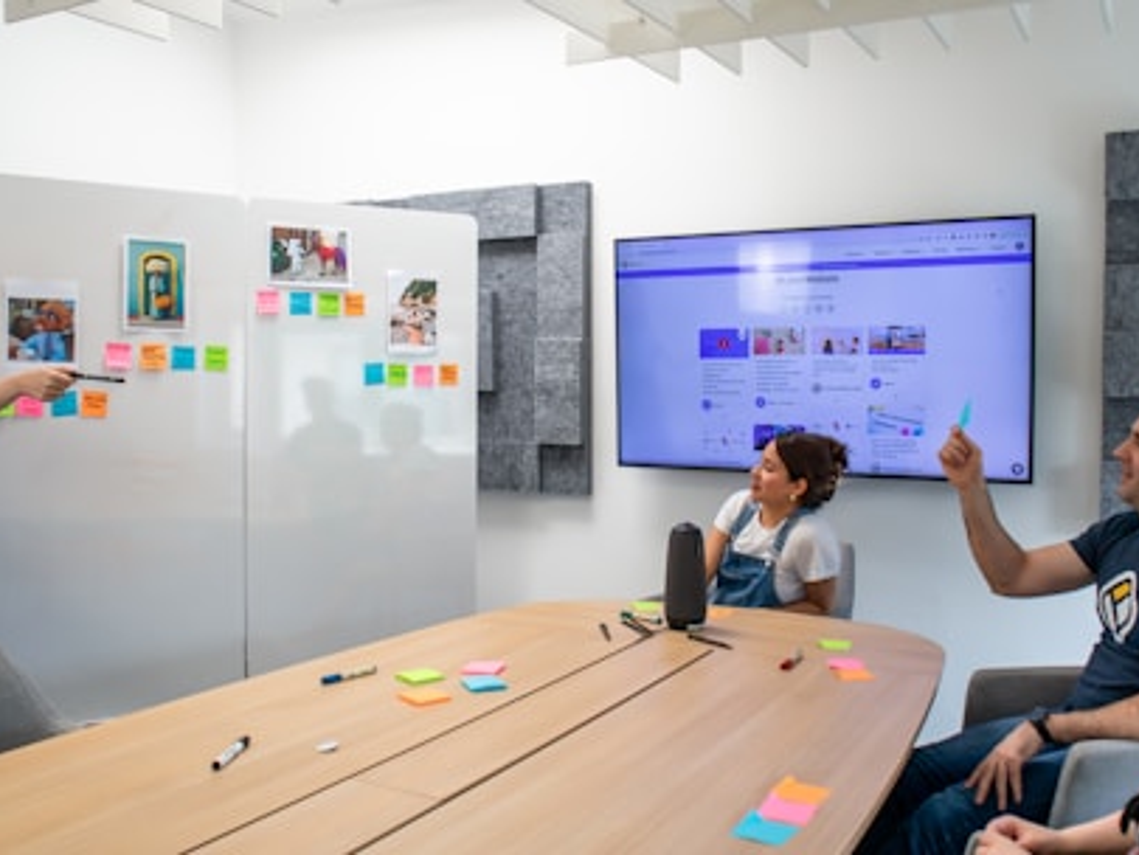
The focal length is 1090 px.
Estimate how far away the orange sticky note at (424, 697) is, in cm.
205.1
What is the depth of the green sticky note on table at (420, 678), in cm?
218.2
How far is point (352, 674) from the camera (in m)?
2.202
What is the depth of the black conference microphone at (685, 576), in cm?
263.1
